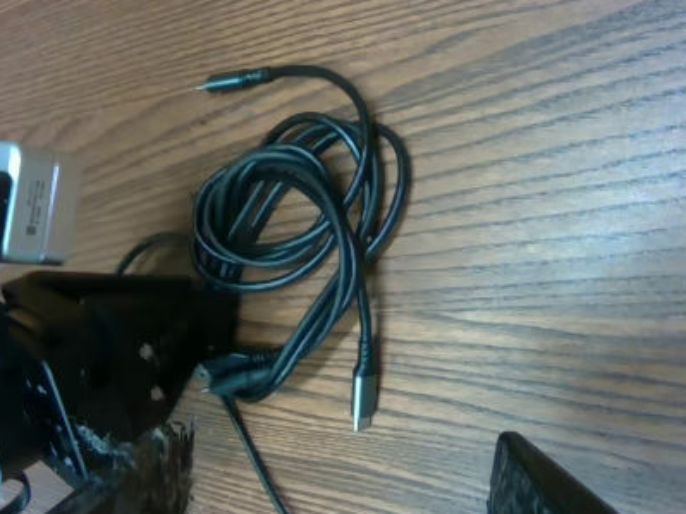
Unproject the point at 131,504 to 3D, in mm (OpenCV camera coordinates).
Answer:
(-26, 30, 68)

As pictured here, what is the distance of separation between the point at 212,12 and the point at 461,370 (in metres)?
0.230

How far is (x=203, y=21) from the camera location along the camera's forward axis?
1.010 ft

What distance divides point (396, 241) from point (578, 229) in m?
0.076

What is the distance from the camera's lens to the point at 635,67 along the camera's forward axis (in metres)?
0.203

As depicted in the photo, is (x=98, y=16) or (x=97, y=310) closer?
(x=97, y=310)

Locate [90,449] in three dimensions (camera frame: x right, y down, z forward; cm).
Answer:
(-9.2, 7.0, 20.4)

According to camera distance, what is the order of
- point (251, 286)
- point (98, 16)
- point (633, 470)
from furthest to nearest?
point (98, 16)
point (251, 286)
point (633, 470)

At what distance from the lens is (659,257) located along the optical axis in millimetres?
198

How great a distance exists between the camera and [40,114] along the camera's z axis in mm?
380

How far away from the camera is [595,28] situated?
0.688 feet

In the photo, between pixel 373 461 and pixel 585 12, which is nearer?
pixel 585 12

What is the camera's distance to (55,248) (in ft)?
0.672

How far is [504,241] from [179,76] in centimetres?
20.6

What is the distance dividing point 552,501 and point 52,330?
197 mm

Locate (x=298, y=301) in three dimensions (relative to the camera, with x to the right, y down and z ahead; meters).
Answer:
(-0.022, 0.022, 0.274)

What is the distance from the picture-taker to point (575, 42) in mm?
213

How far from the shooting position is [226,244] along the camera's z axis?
0.923 ft

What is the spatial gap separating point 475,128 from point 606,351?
0.102m

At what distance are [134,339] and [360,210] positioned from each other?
0.369ft

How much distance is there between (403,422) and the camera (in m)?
0.247

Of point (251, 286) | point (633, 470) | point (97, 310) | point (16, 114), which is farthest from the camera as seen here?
point (16, 114)

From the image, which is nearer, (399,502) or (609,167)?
(609,167)
